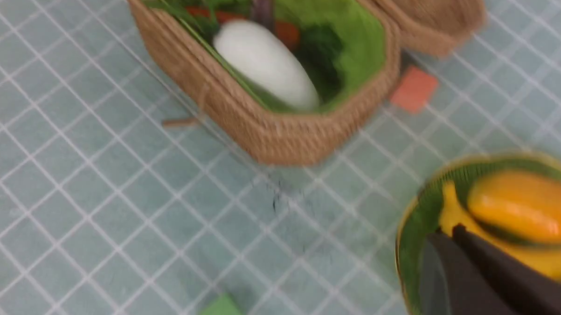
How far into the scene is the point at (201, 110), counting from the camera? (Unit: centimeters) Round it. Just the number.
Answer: 48
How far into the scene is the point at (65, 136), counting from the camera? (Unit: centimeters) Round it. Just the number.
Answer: 48
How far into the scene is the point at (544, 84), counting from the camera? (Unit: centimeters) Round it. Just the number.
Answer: 52
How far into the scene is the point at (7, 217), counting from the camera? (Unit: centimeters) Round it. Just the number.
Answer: 45
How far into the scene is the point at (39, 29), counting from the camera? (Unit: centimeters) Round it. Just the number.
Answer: 52
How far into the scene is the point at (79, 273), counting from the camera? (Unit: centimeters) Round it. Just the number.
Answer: 43
